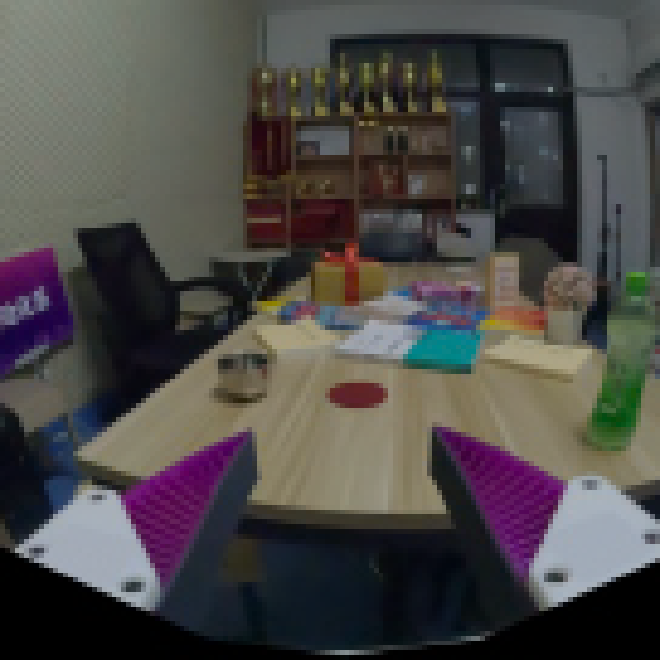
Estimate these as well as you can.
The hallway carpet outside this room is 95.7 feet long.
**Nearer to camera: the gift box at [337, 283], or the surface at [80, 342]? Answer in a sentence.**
From the camera's viewpoint, the closer of the gift box at [337, 283] and the surface at [80, 342] is the gift box at [337, 283].

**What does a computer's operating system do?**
It manages the computer's hardware and lets other programs run on it.

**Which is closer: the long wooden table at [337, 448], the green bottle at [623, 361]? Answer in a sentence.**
Comparing how far the long wooden table at [337, 448] and the green bottle at [623, 361] are from the camera, the nearer is the green bottle.

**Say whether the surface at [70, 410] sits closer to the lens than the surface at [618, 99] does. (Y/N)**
Y

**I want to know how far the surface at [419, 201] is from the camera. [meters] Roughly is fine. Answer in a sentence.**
The surface at [419, 201] lies at roughly 3.5 meters from the camera.

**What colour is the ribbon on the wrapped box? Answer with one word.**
Red

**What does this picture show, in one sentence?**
A two-jawed gripper faces a wooden table in a room, with a bottle, a metal cup, papers and a wrapped box on the table and shelves behind it.

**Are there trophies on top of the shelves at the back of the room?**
Yes, there are.

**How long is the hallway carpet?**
The hallway carpet is 95.7 feet long.

